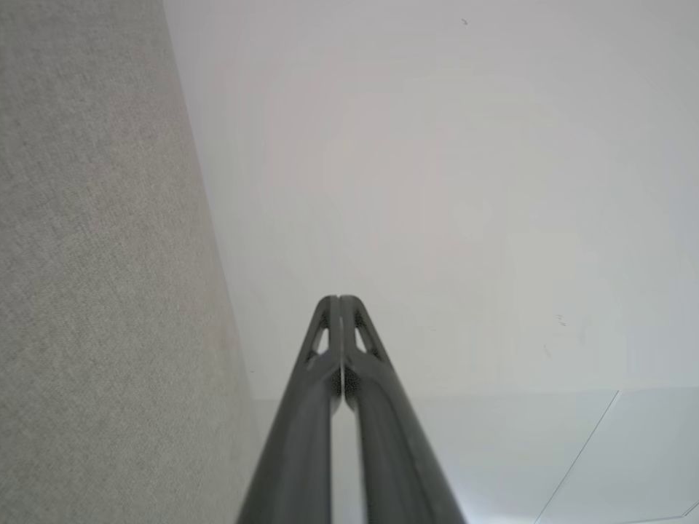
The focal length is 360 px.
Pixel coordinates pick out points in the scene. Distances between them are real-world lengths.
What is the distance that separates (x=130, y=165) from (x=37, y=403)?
158mm

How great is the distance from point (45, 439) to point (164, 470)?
5.29 inches

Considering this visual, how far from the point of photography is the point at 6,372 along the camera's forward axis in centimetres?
15.4

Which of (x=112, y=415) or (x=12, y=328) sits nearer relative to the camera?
(x=12, y=328)

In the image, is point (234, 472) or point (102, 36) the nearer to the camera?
point (102, 36)

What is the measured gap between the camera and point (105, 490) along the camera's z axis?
21.7 cm

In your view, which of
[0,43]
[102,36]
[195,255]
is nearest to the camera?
[0,43]

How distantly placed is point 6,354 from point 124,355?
0.278ft

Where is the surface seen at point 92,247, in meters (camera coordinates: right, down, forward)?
(-0.152, -0.009, 0.208)

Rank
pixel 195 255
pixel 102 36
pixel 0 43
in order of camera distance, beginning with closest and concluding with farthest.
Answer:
pixel 0 43
pixel 102 36
pixel 195 255

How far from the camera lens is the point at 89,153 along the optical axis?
207mm

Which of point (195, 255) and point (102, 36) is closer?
point (102, 36)

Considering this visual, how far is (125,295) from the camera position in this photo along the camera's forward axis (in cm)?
23.7

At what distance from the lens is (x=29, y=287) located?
16.5cm

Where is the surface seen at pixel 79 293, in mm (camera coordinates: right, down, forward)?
(-151, 18, 196)

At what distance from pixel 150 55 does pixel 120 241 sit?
161mm

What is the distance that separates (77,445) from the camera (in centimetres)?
19.4

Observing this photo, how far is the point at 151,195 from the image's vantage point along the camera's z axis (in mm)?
275

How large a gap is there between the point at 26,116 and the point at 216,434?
34.8cm

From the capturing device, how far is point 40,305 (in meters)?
0.17

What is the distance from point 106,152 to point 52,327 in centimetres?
11.2

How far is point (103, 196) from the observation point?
0.22m

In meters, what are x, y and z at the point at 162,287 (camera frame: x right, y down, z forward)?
(-0.150, 0.021, 0.287)
